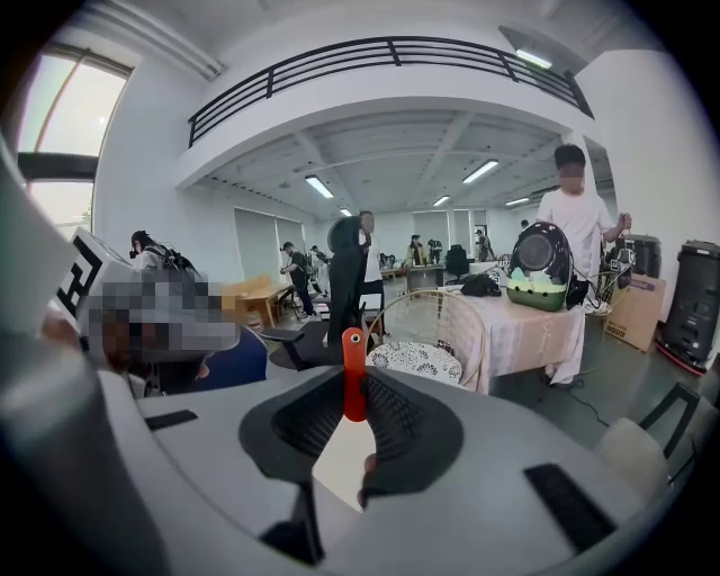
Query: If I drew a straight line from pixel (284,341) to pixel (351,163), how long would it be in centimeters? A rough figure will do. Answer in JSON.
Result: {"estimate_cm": 320}
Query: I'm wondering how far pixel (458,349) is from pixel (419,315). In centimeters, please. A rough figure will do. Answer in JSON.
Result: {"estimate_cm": 199}
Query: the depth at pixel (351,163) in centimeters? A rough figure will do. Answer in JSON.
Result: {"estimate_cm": 272}
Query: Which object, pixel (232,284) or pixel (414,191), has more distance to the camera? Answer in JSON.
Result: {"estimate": "pixel (414,191)"}
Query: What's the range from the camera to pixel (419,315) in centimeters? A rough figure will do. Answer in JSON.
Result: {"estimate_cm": 277}
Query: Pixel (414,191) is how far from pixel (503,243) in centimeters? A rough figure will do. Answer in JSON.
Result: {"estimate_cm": 321}
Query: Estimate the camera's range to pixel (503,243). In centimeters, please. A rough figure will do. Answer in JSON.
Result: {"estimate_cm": 424}
